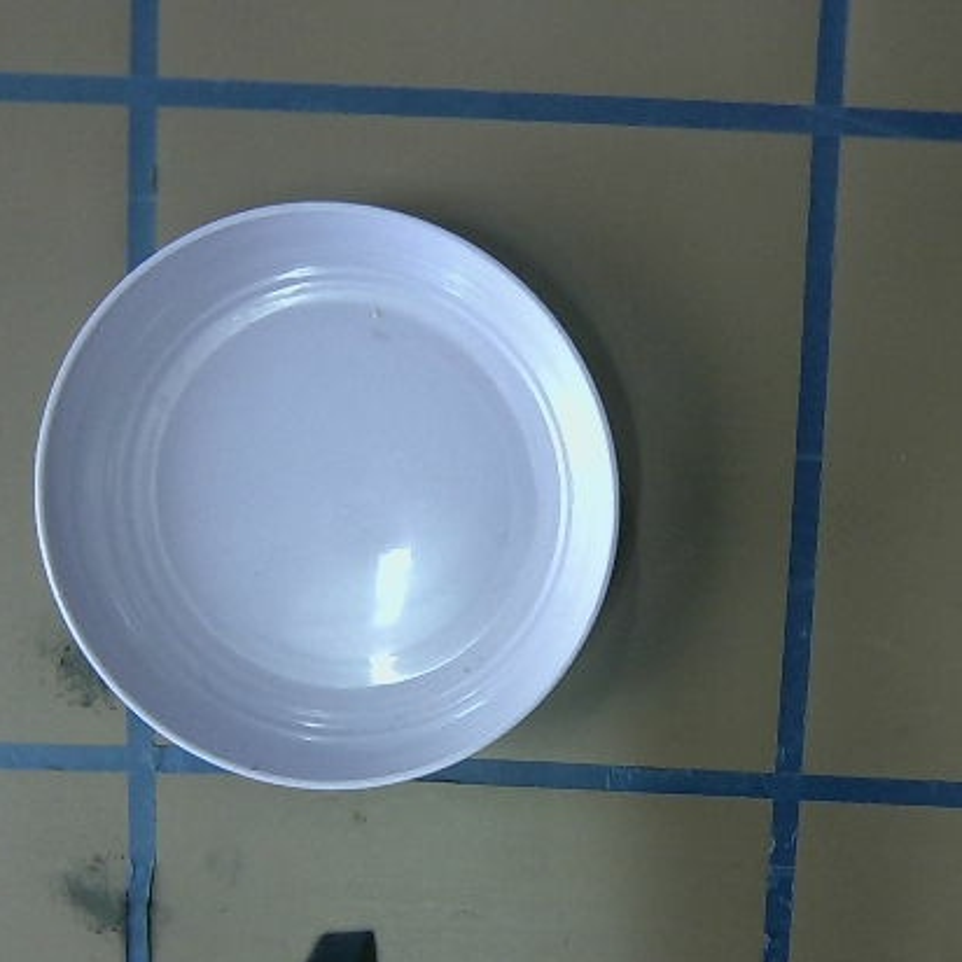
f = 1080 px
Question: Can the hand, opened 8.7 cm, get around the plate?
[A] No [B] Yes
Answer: A

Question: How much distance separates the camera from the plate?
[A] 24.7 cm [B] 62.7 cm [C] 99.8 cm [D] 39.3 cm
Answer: D

